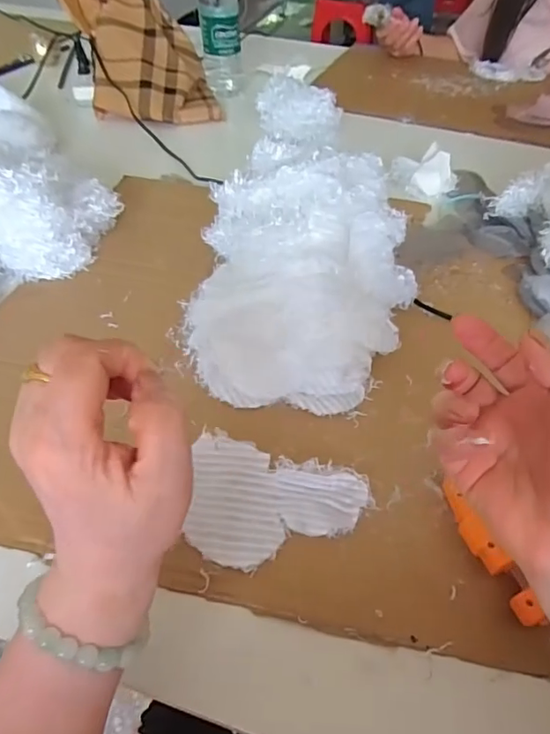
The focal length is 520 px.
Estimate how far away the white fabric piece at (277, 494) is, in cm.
38.1
